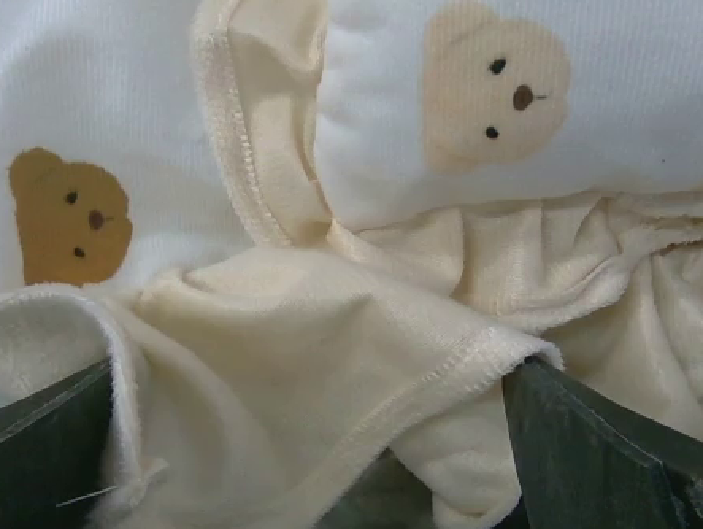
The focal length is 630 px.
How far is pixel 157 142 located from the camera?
0.162 meters

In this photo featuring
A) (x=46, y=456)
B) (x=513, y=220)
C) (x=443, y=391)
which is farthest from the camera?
(x=513, y=220)

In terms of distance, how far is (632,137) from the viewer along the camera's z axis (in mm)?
139

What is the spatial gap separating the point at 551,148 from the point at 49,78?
0.122 meters

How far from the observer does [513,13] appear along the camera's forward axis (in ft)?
0.433

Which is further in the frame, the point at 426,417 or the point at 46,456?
the point at 426,417

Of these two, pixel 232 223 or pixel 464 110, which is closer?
pixel 464 110

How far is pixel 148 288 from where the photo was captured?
14.9cm

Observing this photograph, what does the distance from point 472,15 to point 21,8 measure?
114mm

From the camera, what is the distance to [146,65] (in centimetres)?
16.0

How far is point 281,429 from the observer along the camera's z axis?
143 mm

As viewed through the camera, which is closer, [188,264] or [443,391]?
[443,391]

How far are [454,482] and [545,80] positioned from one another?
0.096 meters

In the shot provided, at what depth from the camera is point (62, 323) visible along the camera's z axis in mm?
128

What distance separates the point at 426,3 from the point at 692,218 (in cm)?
8.8

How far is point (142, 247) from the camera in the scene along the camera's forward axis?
0.163 m

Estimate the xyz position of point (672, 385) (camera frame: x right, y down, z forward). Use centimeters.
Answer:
(8.0, 3.0, 15.5)

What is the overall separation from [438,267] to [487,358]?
0.106 feet

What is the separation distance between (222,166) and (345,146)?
34mm

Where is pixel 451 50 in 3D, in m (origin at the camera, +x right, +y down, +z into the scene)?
(0.021, -0.046, 0.136)

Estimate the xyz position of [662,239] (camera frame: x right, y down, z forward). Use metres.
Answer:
(0.080, -0.006, 0.159)

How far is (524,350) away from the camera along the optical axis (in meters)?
0.129

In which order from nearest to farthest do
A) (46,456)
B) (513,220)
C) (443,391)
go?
(46,456)
(443,391)
(513,220)
